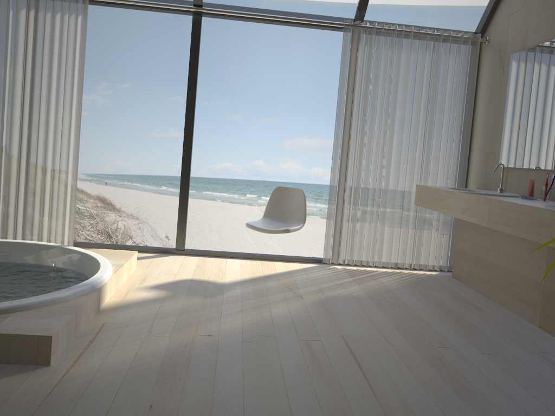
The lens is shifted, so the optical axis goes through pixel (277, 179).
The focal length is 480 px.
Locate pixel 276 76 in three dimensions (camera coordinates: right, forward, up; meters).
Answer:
(-0.04, 14.28, 3.07)

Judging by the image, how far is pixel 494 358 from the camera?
7.88 ft

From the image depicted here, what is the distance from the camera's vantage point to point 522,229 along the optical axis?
2.53 meters

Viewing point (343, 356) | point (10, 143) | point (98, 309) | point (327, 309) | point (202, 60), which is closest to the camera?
point (343, 356)

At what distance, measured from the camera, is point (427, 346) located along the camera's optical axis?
249 centimetres

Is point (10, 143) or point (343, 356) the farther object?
point (10, 143)

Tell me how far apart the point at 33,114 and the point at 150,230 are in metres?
10.5

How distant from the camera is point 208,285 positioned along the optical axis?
10.8 ft

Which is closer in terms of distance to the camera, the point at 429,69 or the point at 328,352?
the point at 328,352

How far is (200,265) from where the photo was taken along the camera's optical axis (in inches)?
150

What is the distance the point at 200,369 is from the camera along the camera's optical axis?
202 cm

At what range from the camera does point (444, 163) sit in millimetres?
4152

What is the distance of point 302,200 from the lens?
381 centimetres

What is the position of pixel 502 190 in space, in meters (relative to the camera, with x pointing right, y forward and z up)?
(1.62, 3.45, -0.08)

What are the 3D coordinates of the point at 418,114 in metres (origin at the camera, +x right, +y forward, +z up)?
(1.21, 4.11, 0.56)

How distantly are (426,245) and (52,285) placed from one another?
297 cm

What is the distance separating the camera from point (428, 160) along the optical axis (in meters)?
4.14

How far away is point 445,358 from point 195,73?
9.49 feet

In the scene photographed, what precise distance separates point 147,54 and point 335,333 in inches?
494

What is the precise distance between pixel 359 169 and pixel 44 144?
8.59 ft

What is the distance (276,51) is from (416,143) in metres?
10.8

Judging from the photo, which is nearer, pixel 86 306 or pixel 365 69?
pixel 86 306

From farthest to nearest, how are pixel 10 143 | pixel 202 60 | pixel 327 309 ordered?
pixel 202 60
pixel 10 143
pixel 327 309
